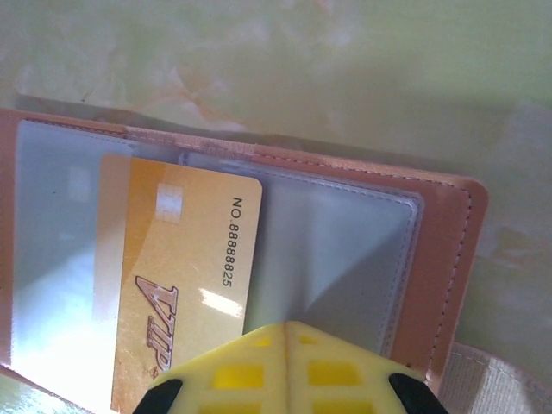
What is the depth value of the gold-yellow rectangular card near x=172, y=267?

Approximately 0.103 m

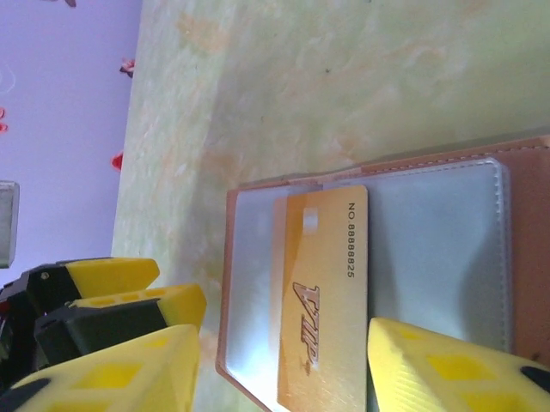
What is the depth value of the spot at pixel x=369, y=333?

Approximately 0.101 m

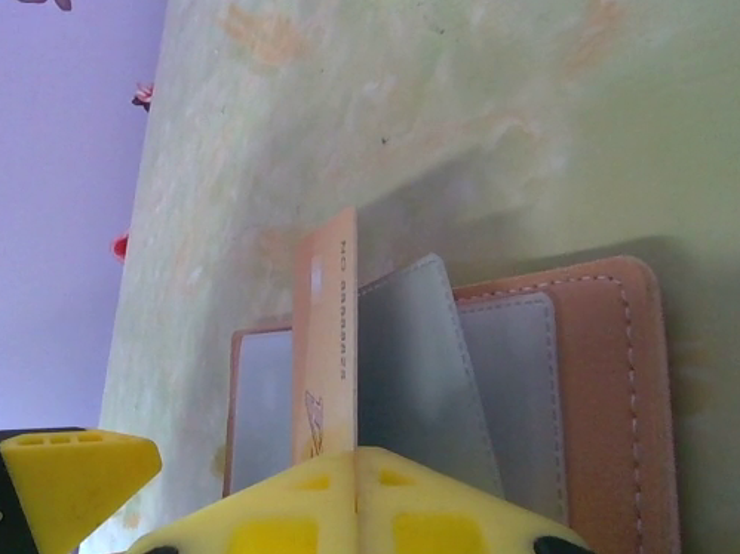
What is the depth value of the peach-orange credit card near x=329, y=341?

Approximately 0.113 m

